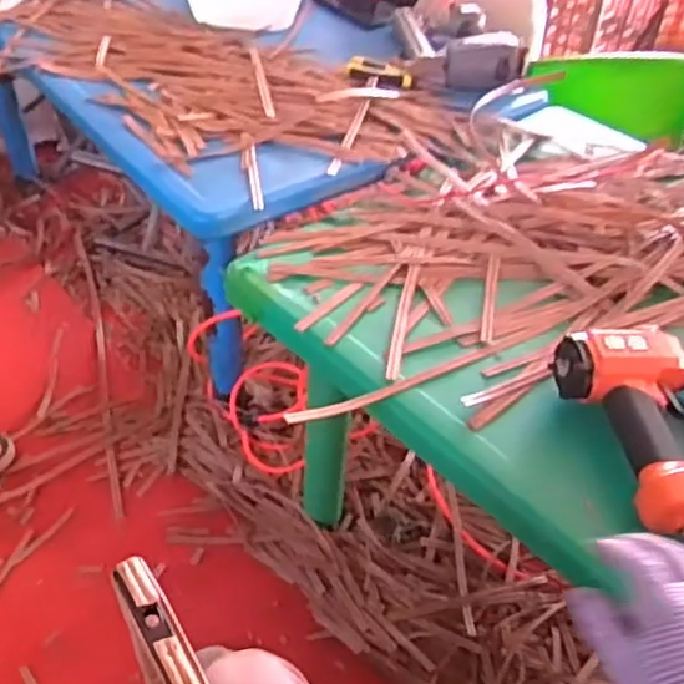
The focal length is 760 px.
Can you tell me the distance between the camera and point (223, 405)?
130.3 cm

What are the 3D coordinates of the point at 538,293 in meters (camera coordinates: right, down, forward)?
(0.207, -0.048, 0.846)

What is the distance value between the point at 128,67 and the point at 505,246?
64.2cm

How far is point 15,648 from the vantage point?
975mm

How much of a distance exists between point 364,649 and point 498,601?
20.3cm

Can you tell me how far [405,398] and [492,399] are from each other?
0.081 m

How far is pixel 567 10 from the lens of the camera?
1.777 meters

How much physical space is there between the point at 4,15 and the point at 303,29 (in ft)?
1.564

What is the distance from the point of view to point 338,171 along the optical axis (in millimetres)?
991

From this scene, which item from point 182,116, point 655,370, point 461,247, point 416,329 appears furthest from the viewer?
point 182,116

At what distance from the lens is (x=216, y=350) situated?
1.207 meters

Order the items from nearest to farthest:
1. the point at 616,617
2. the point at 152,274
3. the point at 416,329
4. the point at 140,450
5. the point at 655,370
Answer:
the point at 616,617, the point at 655,370, the point at 416,329, the point at 140,450, the point at 152,274

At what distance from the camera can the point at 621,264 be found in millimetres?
859

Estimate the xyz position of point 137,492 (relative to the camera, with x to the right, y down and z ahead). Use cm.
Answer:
(-32.9, 24.2, 119.0)

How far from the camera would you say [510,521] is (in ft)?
2.157

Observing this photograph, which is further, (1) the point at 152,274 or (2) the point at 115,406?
(1) the point at 152,274

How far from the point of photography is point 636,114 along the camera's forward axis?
122.2cm

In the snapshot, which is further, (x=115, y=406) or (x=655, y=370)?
(x=115, y=406)

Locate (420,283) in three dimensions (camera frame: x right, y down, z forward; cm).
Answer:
(8.3, -6.0, 85.1)

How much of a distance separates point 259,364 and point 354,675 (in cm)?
60.9

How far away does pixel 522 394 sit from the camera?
0.726 meters

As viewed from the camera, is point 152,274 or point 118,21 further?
point 152,274

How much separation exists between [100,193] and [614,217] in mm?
1252
